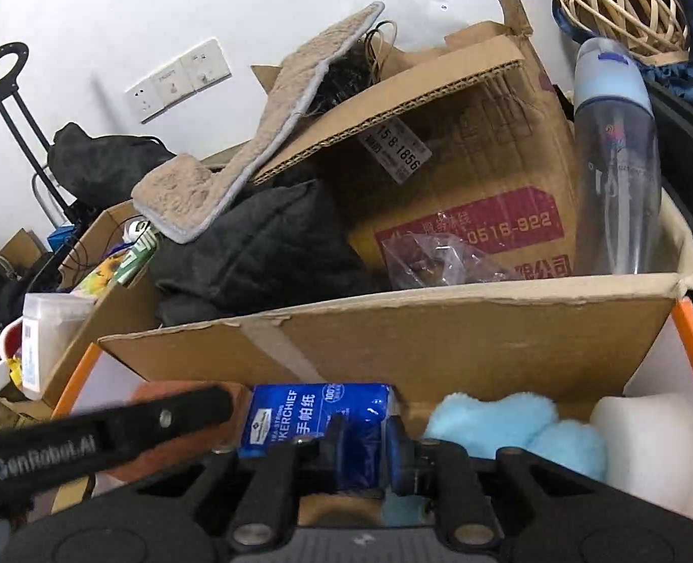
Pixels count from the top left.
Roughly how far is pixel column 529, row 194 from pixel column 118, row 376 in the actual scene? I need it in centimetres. The distance is about 32.1 centimetres.
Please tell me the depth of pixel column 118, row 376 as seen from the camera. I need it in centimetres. 21.7 centimetres from the camera.
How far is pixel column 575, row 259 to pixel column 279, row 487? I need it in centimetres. Around 25.6 centimetres.
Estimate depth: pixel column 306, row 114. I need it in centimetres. Around 27.9 centimetres.
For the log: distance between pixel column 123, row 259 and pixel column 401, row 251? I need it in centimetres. Straight line: 27.4 centimetres.
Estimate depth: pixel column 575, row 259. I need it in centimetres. Approximately 23.9 centimetres.
